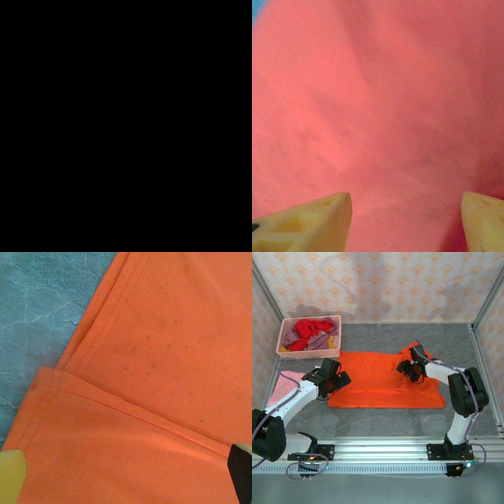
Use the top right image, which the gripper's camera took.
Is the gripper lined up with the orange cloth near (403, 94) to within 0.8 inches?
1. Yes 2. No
2. No
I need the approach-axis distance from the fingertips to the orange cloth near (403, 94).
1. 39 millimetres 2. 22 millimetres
1. 39 millimetres
